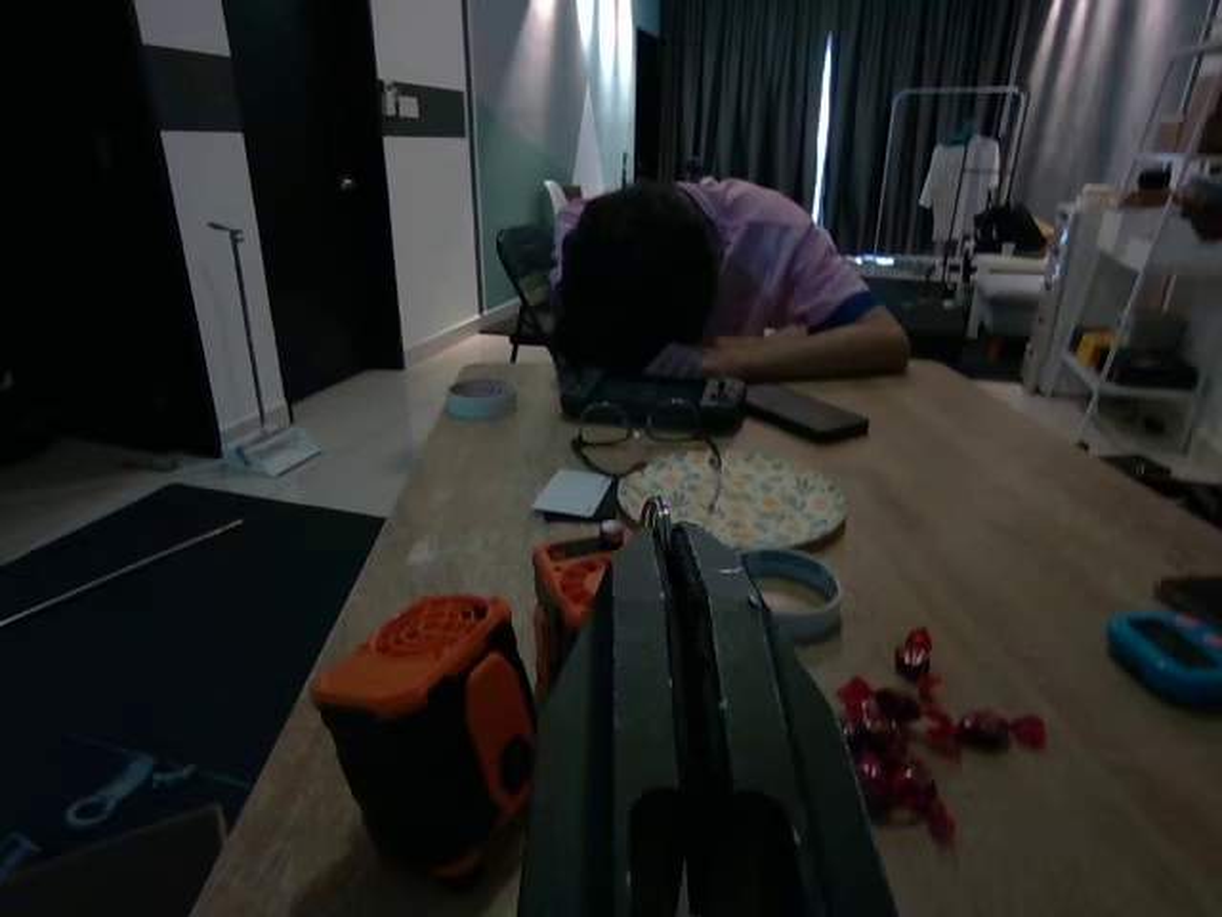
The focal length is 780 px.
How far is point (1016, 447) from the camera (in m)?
0.78
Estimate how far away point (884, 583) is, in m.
0.54
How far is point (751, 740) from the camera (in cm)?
6.9
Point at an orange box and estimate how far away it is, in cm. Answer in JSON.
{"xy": [434, 726], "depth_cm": 31.0}
